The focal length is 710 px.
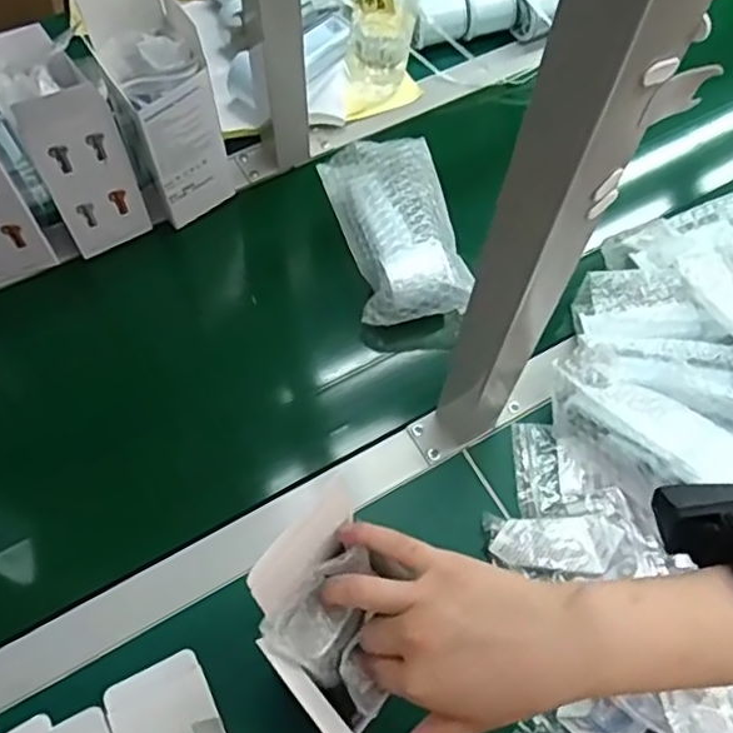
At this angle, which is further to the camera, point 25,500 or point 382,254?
point 25,500

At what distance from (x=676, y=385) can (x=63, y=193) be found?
0.531 meters

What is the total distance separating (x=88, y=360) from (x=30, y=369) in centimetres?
5.7

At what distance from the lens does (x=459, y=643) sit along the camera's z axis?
333mm

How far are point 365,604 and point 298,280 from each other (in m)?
0.612

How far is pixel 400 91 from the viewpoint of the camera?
78.8cm

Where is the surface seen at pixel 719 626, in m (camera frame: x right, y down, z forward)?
(0.155, 0.114, 0.311)

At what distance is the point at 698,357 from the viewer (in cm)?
57.4

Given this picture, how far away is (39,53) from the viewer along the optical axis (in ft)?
1.790

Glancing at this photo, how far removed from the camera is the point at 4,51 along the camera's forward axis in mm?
534

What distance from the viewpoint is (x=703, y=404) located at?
570 mm

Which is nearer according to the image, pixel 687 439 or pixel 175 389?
pixel 687 439

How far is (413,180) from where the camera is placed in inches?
26.59

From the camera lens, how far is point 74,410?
0.780 m

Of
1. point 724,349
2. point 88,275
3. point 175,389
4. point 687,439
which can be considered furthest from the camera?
point 175,389

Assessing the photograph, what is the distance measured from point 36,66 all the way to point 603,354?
50.4cm

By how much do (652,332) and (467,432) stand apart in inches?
6.90

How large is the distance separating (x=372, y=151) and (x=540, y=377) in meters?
0.278

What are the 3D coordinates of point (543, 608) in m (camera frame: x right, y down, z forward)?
(0.083, 0.114, 0.333)

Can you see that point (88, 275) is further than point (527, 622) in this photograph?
Yes

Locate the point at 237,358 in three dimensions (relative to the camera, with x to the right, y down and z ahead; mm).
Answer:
(-166, -11, 913)

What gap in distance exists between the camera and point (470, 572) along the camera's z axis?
35.0 centimetres

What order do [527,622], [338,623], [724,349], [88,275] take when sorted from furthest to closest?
1. [88,275]
2. [724,349]
3. [338,623]
4. [527,622]
